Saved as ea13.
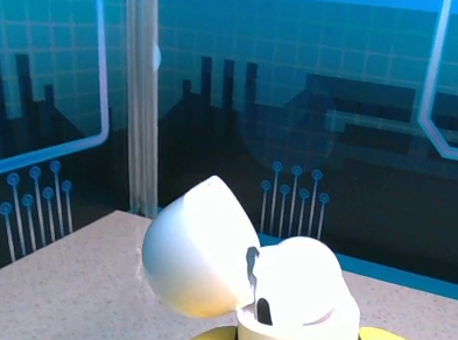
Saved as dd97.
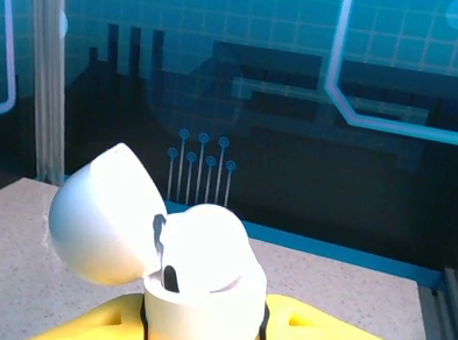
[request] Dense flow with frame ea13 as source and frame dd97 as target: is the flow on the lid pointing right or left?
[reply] left
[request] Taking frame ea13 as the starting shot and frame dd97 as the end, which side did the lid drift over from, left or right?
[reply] right
